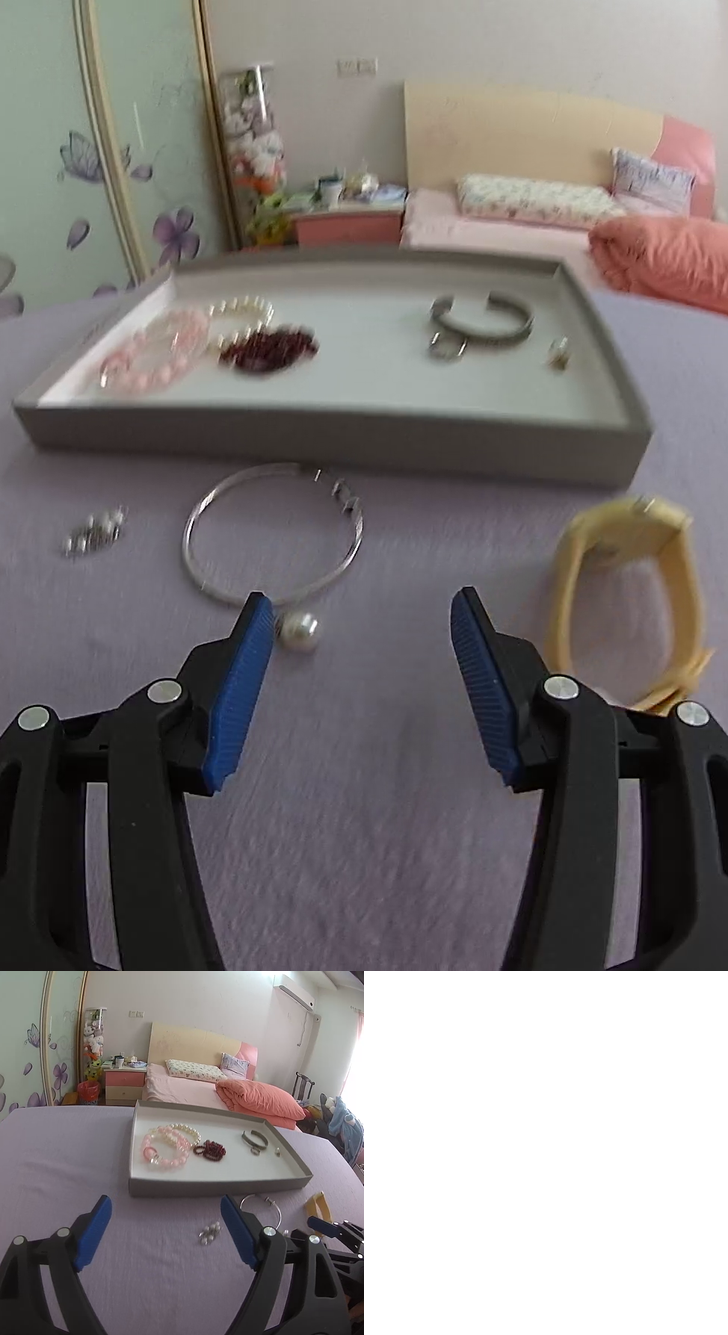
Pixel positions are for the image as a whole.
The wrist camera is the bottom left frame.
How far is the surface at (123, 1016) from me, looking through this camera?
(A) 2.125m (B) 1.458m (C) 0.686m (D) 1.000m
B

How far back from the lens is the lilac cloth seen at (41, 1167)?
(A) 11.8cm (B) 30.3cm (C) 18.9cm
C

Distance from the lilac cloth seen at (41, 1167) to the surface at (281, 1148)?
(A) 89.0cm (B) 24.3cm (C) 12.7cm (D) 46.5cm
D

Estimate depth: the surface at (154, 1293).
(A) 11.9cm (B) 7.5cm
A

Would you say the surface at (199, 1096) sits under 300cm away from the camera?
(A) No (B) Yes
B

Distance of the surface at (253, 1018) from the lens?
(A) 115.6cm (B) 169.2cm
B

